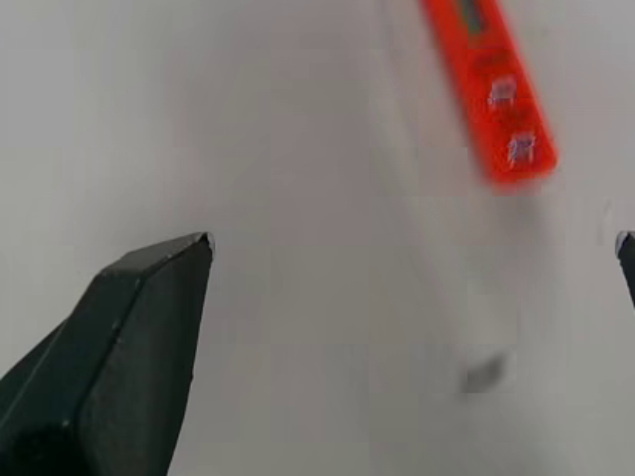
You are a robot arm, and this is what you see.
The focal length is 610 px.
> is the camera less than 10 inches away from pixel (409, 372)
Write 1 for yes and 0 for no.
1
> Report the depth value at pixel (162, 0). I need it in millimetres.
That's 150 millimetres.
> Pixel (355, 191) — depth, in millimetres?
Its depth is about 148 millimetres.
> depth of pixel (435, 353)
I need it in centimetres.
It's about 14.5 centimetres away.
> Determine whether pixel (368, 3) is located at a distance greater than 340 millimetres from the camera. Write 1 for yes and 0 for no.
0
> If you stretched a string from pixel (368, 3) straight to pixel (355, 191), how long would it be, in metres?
The distance is about 0.047 metres.
